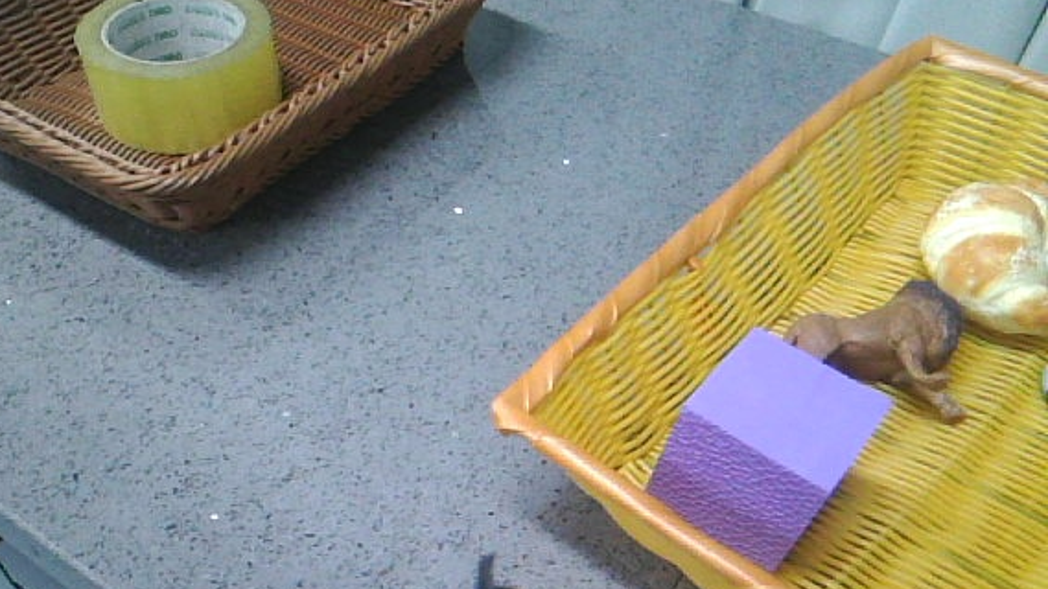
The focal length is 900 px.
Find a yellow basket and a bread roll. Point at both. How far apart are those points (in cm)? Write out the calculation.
Yellow basket: pixel (606, 365), depth ~ 37.7 cm
Bread roll: pixel (991, 251), depth ~ 43.6 cm
Gap across the image ~ 20.1 cm
Depth gap = 43.6 - 37.7 = 5.9 cm
Straight-line distance = sqrt(gap across the image**2 + depth gap**2) = sqrt(20.1**2 + 5.9**2) = 20.9 cm
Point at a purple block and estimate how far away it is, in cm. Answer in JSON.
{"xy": [770, 444], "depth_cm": 32.7}
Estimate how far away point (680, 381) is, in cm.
41.6
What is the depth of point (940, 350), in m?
0.419
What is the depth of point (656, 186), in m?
0.552
